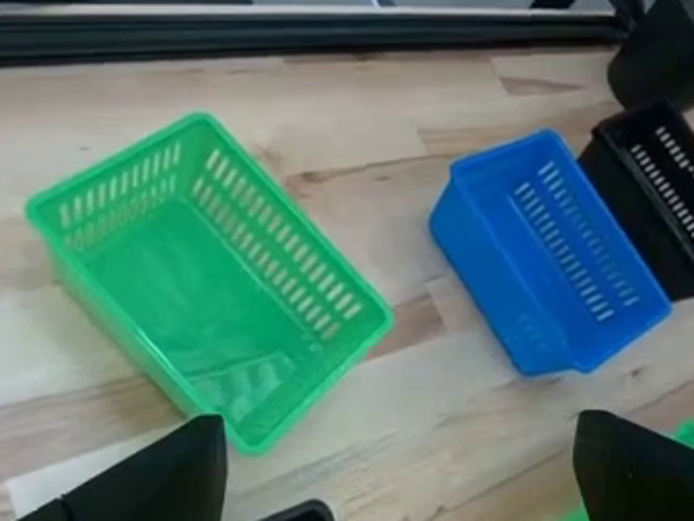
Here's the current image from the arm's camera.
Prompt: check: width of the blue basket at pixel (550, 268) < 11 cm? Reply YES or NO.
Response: NO

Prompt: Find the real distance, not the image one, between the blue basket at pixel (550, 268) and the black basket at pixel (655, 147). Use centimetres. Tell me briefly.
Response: ~16.2 cm

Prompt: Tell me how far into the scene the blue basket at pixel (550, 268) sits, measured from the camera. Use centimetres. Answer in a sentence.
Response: The camera is 49.8 cm from the blue basket at pixel (550, 268).

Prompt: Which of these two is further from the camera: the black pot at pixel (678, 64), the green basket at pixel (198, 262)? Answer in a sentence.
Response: I'd go with the black pot.

